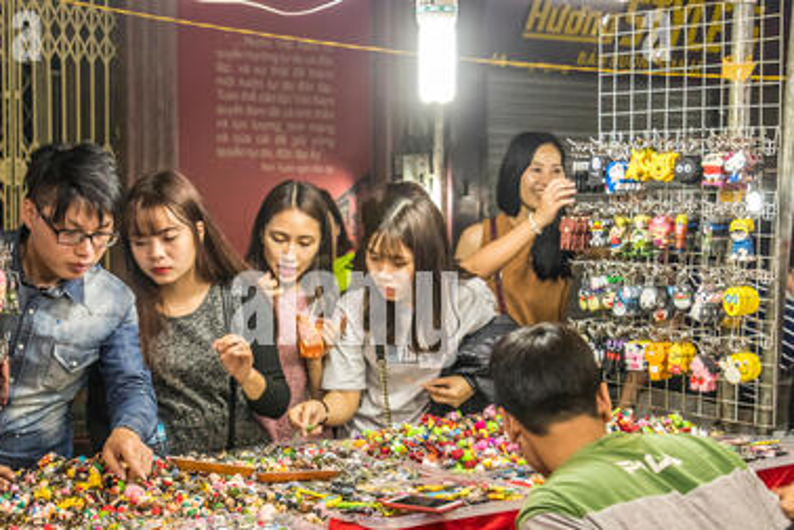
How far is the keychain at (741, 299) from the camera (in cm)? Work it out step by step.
Endpoints: (721, 301), (761, 301)
Physical size ≈ 16.0 cm
Apparent size = 761 − 721 = 40 px
Focal length ≈ 990 px
Distance from the camera = focal length × physical size / apparent size = 990 × 16.0 / 40 = 396.0 cm
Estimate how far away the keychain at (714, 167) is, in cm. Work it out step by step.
Endpoints: (713, 152), (712, 186)
Physical size ≈ 14.1 cm
Apparent size = √((713 − 712)² + (186 − 152)²) = 34 px
Distance from the camera = focal length × physical size / apparent size = 990 × 14.1 / 34 = 410.6 cm
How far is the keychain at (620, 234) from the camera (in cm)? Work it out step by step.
Endpoints: (619, 214), (616, 253)
Physical size ≈ 17.4 cm
Apparent size = √((619 − 616)² + (253 − 214)²) = 39 px
Distance from the camera = focal length × physical size / apparent size = 990 × 17.4 / 39 = 441.7 cm
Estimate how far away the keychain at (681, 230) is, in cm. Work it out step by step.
Endpoints: (682, 213), (679, 251)
Physical size ≈ 15.9 cm
Apparent size = √((682 − 679)² + (251 − 213)²) = 38 px
Distance from the camera = focal length × physical size / apparent size = 990 × 15.9 / 38 = 414.2 cm
